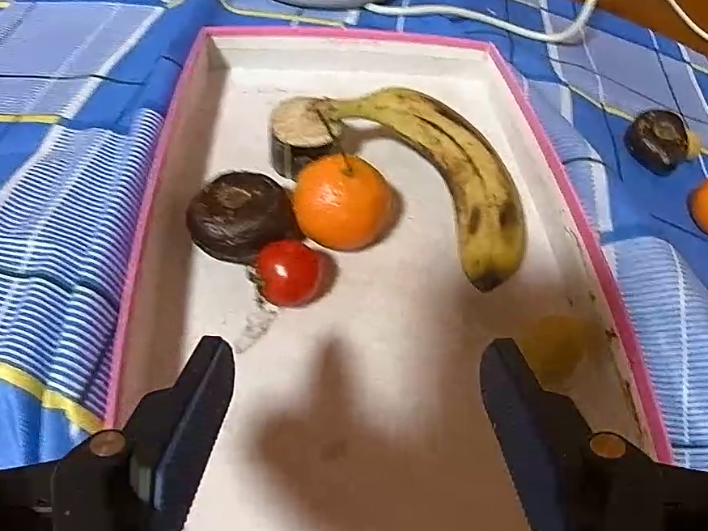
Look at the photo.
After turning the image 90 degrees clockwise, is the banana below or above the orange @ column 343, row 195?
below
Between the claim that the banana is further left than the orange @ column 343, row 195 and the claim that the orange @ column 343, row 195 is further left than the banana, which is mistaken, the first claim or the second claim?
the first claim
